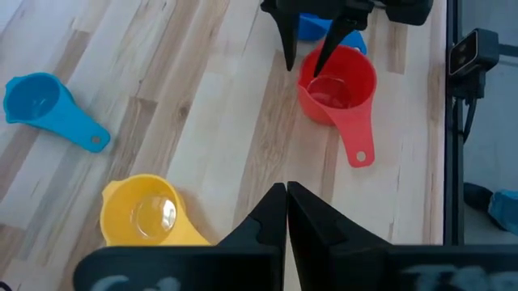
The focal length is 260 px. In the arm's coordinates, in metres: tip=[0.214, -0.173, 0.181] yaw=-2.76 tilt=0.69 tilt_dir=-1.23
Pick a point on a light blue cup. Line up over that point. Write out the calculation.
Light blue cup: pixel (40, 106)
Where the gripper would land: (265, 223)
Error right in the picture: about -0.287 m
Error up in the picture: about 0.144 m
Picture right, in the arm's axes = (cos(yaw), sin(yaw)) = (cos(-2.76), sin(-2.76)) = (-0.928, -0.372)
Picture up, in the arm's axes = (-sin(yaw), cos(yaw)) = (0.372, -0.928)
Move = error right * picture right + error up * picture up = -0.287 * (-0.928, -0.372) + 0.144 * (0.372, -0.928) = (0.320, -0.027) m
New position = tip + move = (0.214, -0.173) + (0.320, -0.027) = (0.534, -0.200) m
Distance to move = sqrt(0.320^2 + (-0.027)^2) = 0.321 m
Lined up to begin with (within 0.02 m)? 0.321 >= 0.02, so no
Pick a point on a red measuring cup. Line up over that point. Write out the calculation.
Red measuring cup: pixel (337, 93)
Where the gripper would land: (265, 223)
Error right in the picture: about 0.093 m
Error up in the picture: about 0.160 m
Picture right, in the arm's axes = (cos(yaw), sin(yaw)) = (cos(-2.76), sin(-2.76)) = (-0.928, -0.372)
Picture up, in the arm's axes = (-sin(yaw), cos(yaw)) = (0.372, -0.928)
Move = error right * picture right + error up * picture up = 0.093 * (-0.928, -0.372) + 0.160 * (0.372, -0.928) = (-0.027, -0.183) m
New position = tip + move = (0.214, -0.173) + (-0.027, -0.183) = (0.187, -0.356) m
Distance to move = sqrt((-0.027)^2 + (-0.183)^2) = 0.185 m
Lined up to begin with (within 0.02 m)? 0.185 >= 0.02, so no
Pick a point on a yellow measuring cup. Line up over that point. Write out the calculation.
Yellow measuring cup: pixel (144, 221)
Where the gripper would land: (265, 223)
Error right in the picture: about -0.135 m
Error up in the picture: about 0.002 m
Picture right, in the arm's axes = (cos(yaw), sin(yaw)) = (cos(-2.76), sin(-2.76)) = (-0.928, -0.372)
Picture up, in the arm's axes = (-sin(yaw), cos(yaw)) = (0.372, -0.928)
Move = error right * picture right + error up * picture up = -0.135 * (-0.928, -0.372) + 0.002 * (0.372, -0.928) = (0.126, 0.048) m
New position = tip + move = (0.214, -0.173) + (0.126, 0.048) = (0.340, -0.125) m
Distance to move = sqrt(0.126^2 + 0.048^2) = 0.135 m
Lined up to begin with (within 0.02 m)? 0.135 >= 0.02, so no
